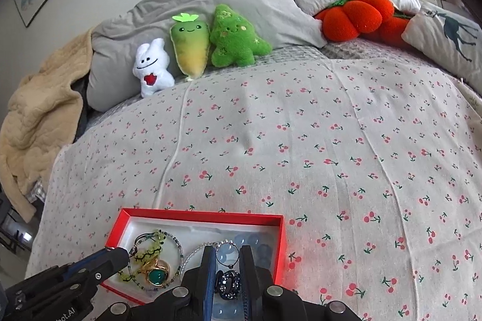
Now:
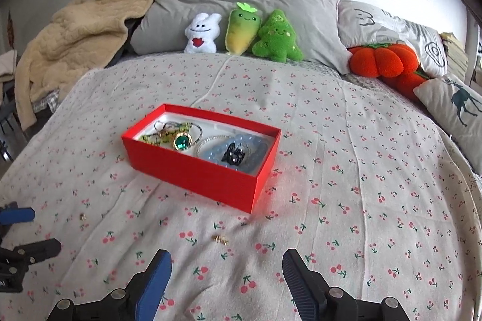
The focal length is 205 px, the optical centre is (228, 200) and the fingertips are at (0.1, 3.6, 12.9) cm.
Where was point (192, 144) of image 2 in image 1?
[172, 276]
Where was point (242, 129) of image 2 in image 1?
[229, 225]
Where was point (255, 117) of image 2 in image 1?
[242, 175]
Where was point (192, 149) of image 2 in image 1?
[175, 279]
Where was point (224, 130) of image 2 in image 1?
[205, 231]
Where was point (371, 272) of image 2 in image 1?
out of view
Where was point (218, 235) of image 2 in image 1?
out of view
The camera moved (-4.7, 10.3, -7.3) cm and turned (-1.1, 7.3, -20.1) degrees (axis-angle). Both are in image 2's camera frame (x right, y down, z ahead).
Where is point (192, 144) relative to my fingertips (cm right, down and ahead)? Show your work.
In image 1: (172, 276)
Lens distortion: small
Without the rotation = (172, 276) rotated by (1.1, -7.3, 20.1) degrees = (120, 246)
Shift in y = 246 − 144 = 102 px
Pixels from centre = 246 − 200 = 46 px
Depth = (focal length × move down − pixels from centre × move ahead) ÷ shift = (205 × 10.3 − 46 × (-7.3)) ÷ 102 = (2111.5 − (-335.8)) ÷ 102 = 2447.3 ÷ 102 = 24.0 cm
Right of the camera ≈ -4.4 cm
Down from the camera ≈ -6.8 cm
From the fingertips = (right, down, depth) − fingertips = (-4.4, -6.8, 24.0) − (0.1, 3.6, 12.9) = (-4.5, -10.4, 11.1) cm
Is that point where the fingertips would close? no
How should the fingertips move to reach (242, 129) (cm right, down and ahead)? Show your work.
In image 1: (229, 225)
Lens distortion: small
Without the rotation = (229, 225) rotated by (1.1, -7.3, 20.1) degrees = (195, 216)
Shift in y = 216 − 129 = 87 px
Pixels from centre = 216 − 200 = 16 px
Depth = (focal length × move down − pixels from centre × move ahead) ÷ shift = (205 × 10.3 − 16 × (-7.3)) ÷ 87 = (2111.5 − (-116.8)) ÷ 87 = 2228.3 ÷ 87 = 25.6 cm
Right of the camera ≈ 1.8 cm
Down from the camera ≈ -9.3 cm
From the fingertips = (right, down, depth) − fingertips = (1.8, -9.3, 25.6) − (0.1, 3.6, 12.9) = (1.7, -12.9, 12.7) cm
Is that point where the fingertips would close? no
